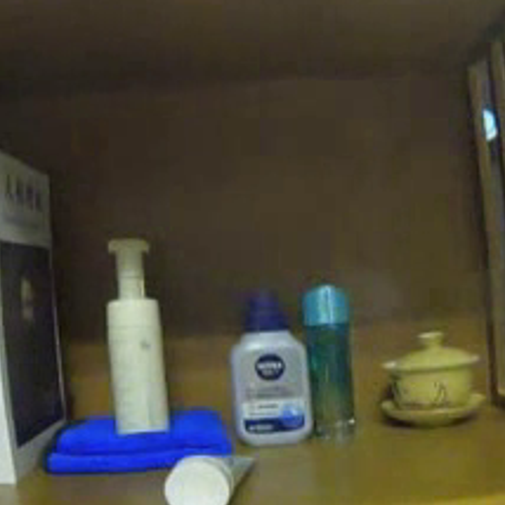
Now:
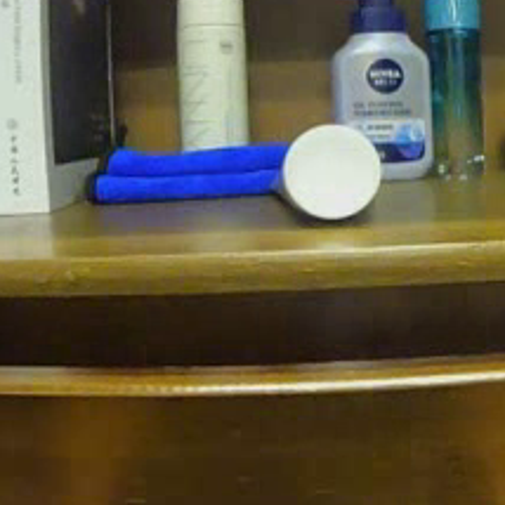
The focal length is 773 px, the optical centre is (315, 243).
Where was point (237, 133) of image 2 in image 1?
[156, 414]
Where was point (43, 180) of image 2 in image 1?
[9, 459]
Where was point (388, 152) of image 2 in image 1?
[274, 419]
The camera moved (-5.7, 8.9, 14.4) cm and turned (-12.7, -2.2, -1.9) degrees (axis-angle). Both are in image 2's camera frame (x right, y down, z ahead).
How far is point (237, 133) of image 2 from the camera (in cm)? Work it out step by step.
Match in image 1: (156, 414)
Lens distortion: too large to triangulate
Estimated depth ≈ 47.5 cm
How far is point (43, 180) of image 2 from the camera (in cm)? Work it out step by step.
Match in image 1: (9, 459)
Lens distortion: too large to triangulate
Estimated depth ≈ 37.6 cm
